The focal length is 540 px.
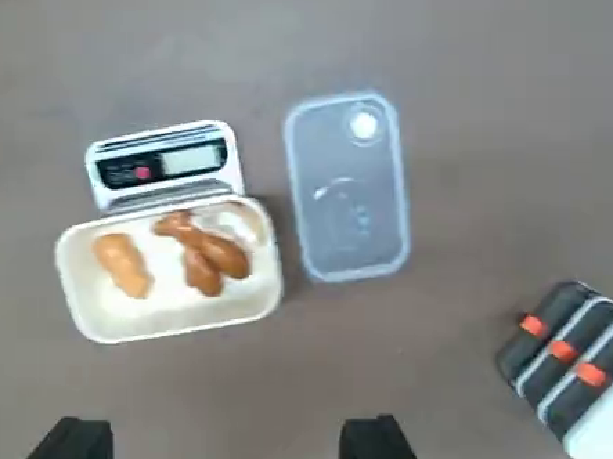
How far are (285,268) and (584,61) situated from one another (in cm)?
35.8

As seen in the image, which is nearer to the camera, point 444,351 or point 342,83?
point 342,83

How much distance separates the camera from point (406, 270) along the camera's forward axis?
0.59m

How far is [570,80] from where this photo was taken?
55.1 cm

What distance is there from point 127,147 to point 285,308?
0.24 meters

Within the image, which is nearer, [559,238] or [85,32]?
[85,32]

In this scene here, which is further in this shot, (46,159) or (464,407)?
(464,407)

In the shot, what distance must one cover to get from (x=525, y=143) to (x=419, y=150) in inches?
4.15

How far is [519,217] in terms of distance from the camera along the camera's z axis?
57.9 cm

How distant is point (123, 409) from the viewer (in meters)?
0.61

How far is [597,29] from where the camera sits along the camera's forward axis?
541 millimetres

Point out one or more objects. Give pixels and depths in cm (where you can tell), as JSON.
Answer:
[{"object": "scale", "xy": [159, 161], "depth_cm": 53.3}, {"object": "clear tray", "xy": [346, 191]}, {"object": "cream bowl", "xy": [170, 268], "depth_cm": 53.4}]

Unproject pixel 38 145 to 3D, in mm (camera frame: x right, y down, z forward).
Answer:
(-280, -88, 541)

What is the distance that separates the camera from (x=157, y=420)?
61.7 cm

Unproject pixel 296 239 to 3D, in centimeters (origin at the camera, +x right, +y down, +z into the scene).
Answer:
(-1.1, 1.2, 57.5)

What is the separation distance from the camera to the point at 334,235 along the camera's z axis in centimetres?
57.5

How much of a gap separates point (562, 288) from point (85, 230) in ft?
1.63

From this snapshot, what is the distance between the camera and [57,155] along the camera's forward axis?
1.785 ft
